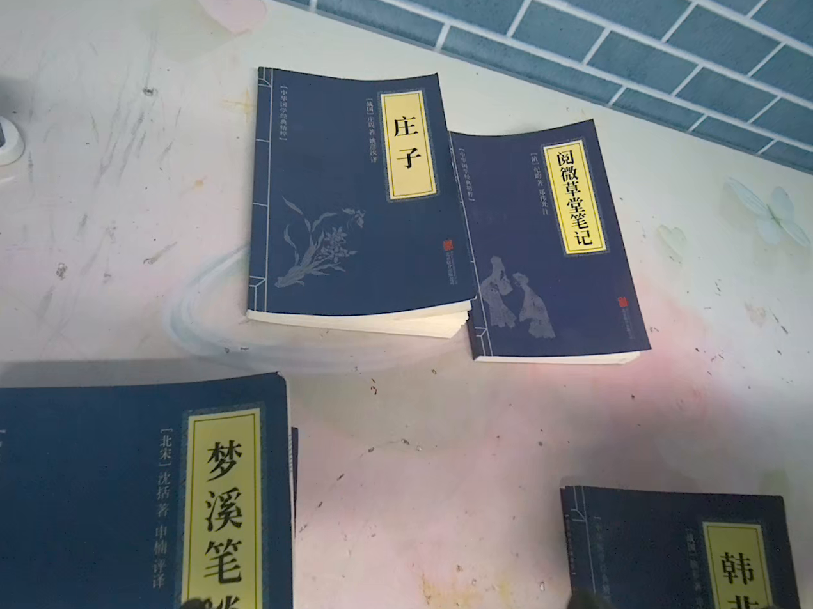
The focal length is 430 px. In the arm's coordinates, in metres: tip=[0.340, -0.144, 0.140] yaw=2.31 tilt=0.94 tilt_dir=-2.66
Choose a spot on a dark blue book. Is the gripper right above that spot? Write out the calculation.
Dark blue book: pixel (556, 306)
Spot straight below the gripper: (302, 581)
Error right in the picture ≈ 0.162 m
Error up in the picture ≈ 0.162 m
Picture right, in the arm's axes = (cos(yaw), sin(yaw)) = (cos(2.31), sin(2.31)) = (-0.674, 0.739)
Picture up, in the arm's axes = (-sin(yaw), cos(yaw)) = (-0.739, -0.674)
Move = error right × picture right + error up × picture up = 0.162 × (-0.674, 0.739) + 0.162 × (-0.739, -0.674) = (-0.229, 0.011) m
Target = tip + move = (0.340, -0.144) + (-0.229, 0.011) = (0.111, -0.133) m
Distance to move = √((-0.229)² + 0.011²) = 0.229 m
Lined up (within 0.02 m)? 0.229 ≥ 0.02, so no
